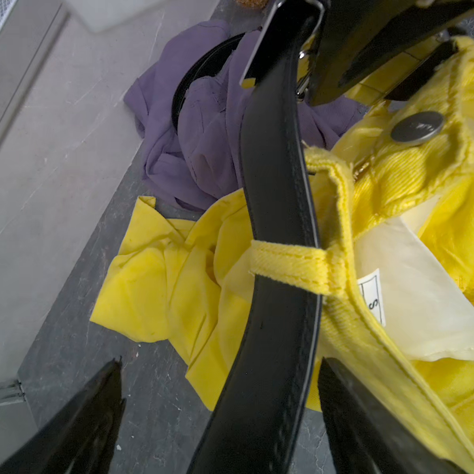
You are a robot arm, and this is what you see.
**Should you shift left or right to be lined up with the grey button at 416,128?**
Should be right.

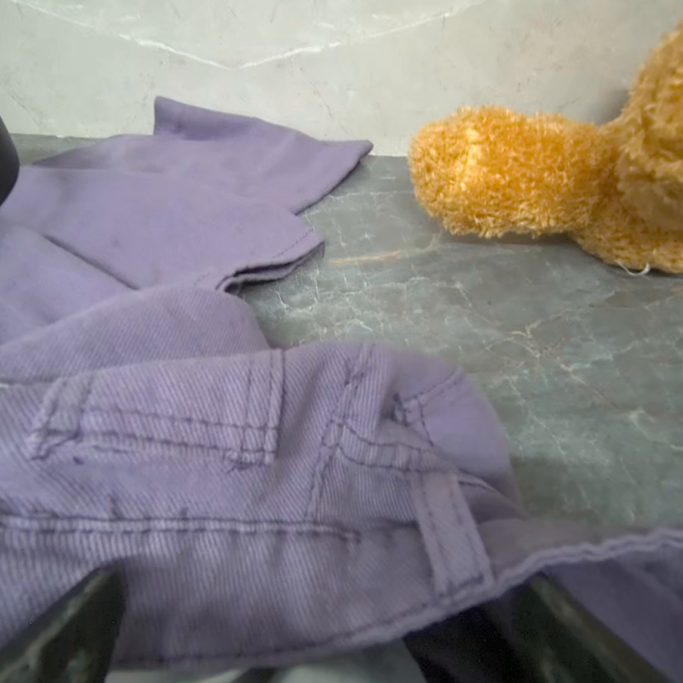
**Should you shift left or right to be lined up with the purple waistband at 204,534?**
Should be left.

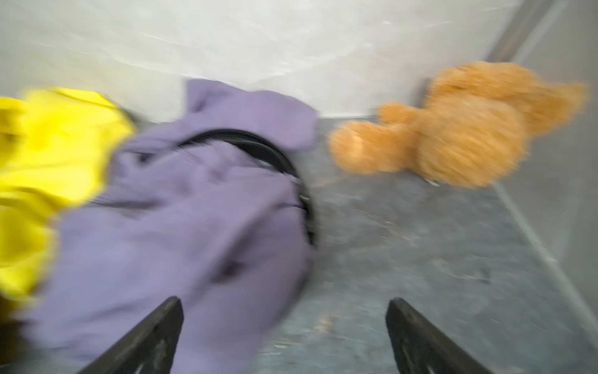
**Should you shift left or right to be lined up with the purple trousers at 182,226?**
Should be left.

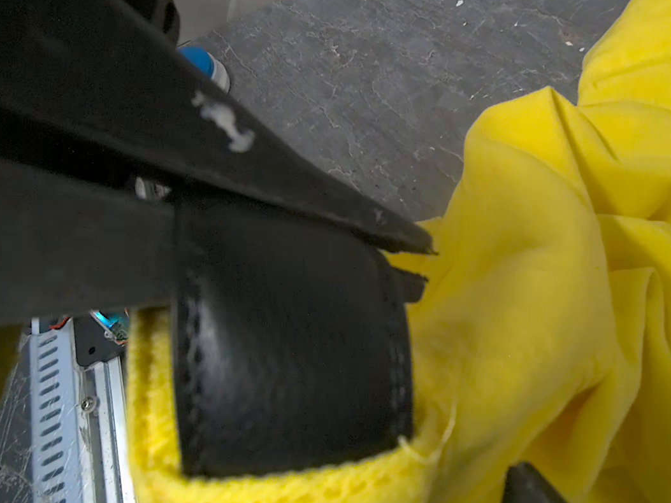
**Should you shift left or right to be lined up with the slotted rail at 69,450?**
Should be left.

